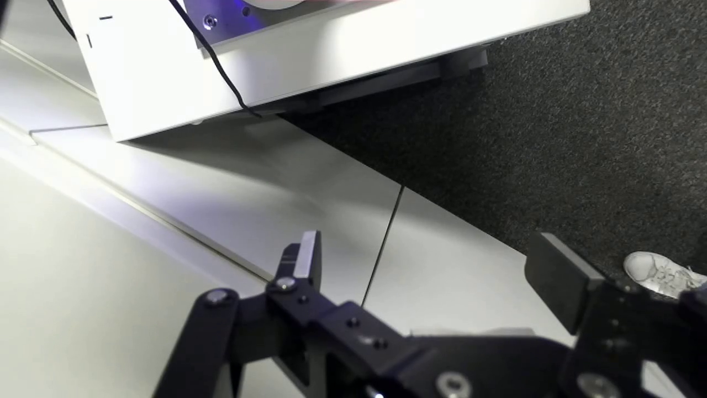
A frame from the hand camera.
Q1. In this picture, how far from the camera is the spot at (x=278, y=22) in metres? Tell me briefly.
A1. Roughly 0.474 meters from the viewpoint.

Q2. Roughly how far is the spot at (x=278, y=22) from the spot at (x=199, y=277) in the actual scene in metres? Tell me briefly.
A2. Approximately 0.301 meters.

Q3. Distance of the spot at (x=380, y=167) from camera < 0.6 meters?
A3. No.

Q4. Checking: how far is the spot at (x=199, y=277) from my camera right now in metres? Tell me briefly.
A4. Maybe 0.401 meters.

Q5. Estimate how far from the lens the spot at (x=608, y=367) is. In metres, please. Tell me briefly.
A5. 0.077 meters or so.

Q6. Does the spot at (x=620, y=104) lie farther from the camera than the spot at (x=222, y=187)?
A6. Yes.

